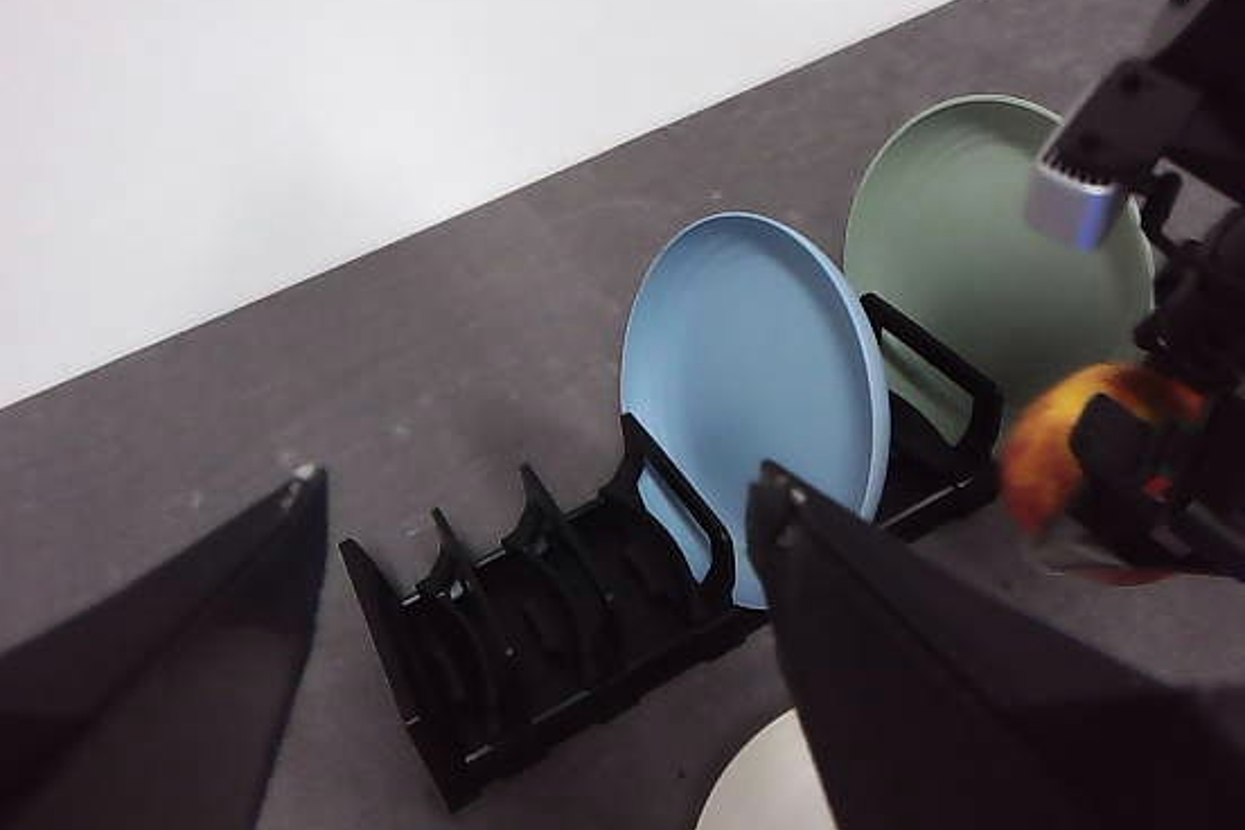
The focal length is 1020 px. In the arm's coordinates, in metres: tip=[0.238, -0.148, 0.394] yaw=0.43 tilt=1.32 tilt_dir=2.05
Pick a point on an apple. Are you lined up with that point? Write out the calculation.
Apple: pixel (1040, 454)
Spot straight below the gripper: below the picture
Error right in the picture: about 0.129 m
Error up in the picture: about 0.141 m
Picture right, in the arm's axes = (cos(yaw), sin(yaw)) = (cos(0.43), sin(0.43)) = (0.909, 0.417)
Picture up, in the arm's axes = (-sin(yaw), cos(yaw)) = (-0.417, 0.909)
Move = error right * picture right + error up * picture up = 0.129 * (0.909, 0.417) + 0.141 * (-0.417, 0.909) = (0.058, 0.182) m
Goal = tip + move = (0.238, -0.148) + (0.058, 0.182) = (0.296, 0.034) m
Length of the move = sqrt(0.058^2 + 0.182^2) = 0.191 m
Lined up (within 0.02 m)? 0.191 >= 0.02, so no
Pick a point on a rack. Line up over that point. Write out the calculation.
Rack: pixel (569, 616)
Spot straight below the gripper: below the picture
Error right in the picture: about -0.052 m
Error up in the picture: about 0.258 m
Picture right, in the arm's axes = (cos(yaw), sin(yaw)) = (cos(0.43), sin(0.43)) = (0.909, 0.417)
Picture up, in the arm's axes = (-sin(yaw), cos(yaw)) = (-0.417, 0.909)
Move = error right * picture right + error up * picture up = -0.052 * (0.909, 0.417) + 0.258 * (-0.417, 0.909) = (-0.155, 0.213) m
Goal = tip + move = (0.238, -0.148) + (-0.155, 0.213) = (0.083, 0.065) m
Length of the move = sqrt((-0.155)^2 + 0.213^2) = 0.263 m
Lined up before moving (within 0.02 m)? 0.263 >= 0.02, so no
